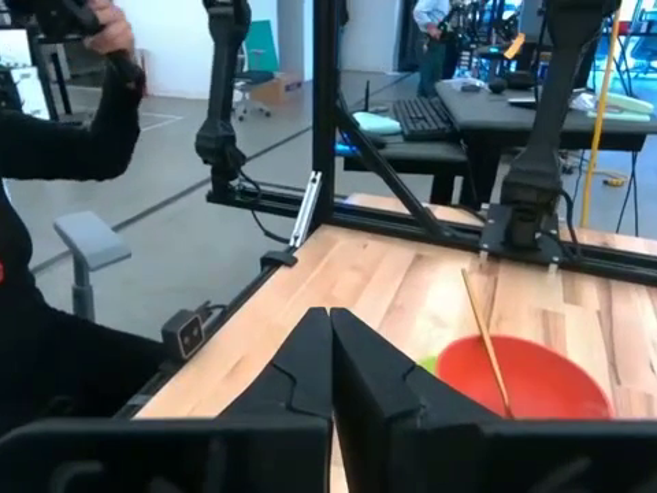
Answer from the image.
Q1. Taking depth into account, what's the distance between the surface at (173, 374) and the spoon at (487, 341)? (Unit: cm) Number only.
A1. 35.7

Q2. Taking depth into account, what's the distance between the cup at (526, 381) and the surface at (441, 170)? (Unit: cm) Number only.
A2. 71.6

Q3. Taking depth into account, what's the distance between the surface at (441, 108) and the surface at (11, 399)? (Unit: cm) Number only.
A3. 125.4

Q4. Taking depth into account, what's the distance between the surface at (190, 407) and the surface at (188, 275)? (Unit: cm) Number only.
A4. 177.2

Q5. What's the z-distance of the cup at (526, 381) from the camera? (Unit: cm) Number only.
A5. 48.1

